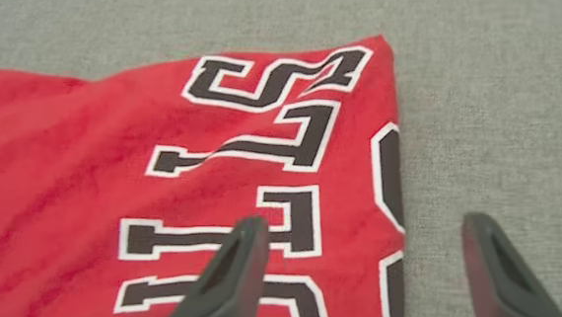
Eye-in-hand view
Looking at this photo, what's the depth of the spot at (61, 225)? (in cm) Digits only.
17
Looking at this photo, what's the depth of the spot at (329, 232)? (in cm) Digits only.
15
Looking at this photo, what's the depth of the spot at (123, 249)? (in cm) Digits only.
16
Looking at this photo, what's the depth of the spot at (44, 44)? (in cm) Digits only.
28
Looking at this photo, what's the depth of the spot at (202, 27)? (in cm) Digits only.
27
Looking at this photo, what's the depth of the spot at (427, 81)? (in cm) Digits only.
21
